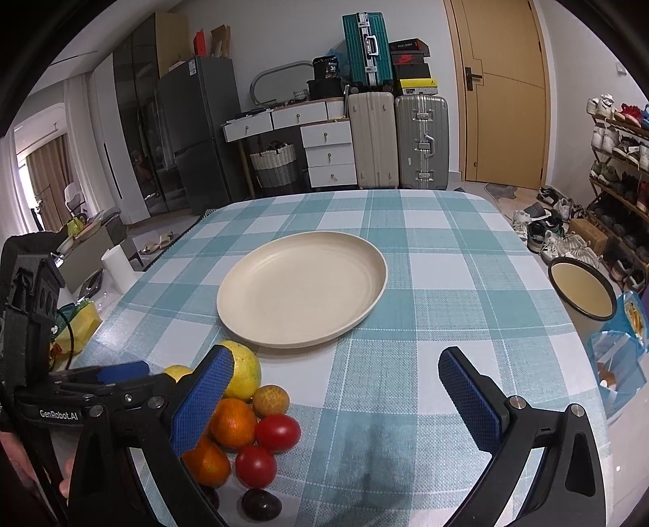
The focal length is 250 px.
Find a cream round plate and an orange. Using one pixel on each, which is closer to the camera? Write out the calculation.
Cream round plate: pixel (300, 290), depth: about 29.2 cm
Orange: pixel (233, 421), depth: about 14.1 cm
Compare the depths: 14.1 < 29.2
Closer to the camera: orange
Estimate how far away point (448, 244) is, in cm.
33.3
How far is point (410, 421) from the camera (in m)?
0.16
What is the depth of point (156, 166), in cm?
185.5
